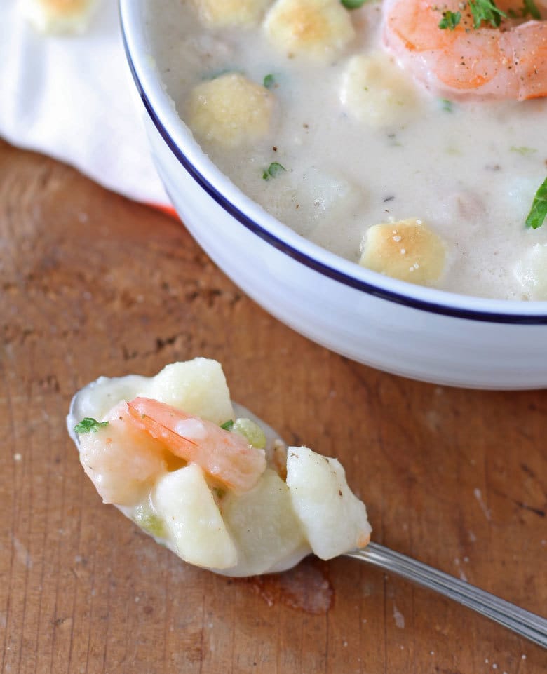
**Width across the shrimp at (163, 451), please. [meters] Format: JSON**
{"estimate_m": 0.019}

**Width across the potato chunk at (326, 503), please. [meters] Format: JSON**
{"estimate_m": 0.011}

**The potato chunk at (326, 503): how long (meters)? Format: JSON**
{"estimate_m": 0.023}

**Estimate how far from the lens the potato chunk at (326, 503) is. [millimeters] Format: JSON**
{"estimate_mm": 269}

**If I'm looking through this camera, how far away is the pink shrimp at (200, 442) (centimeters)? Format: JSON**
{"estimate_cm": 26.6}

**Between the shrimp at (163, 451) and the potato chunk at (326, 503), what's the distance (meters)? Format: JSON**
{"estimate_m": 0.033}

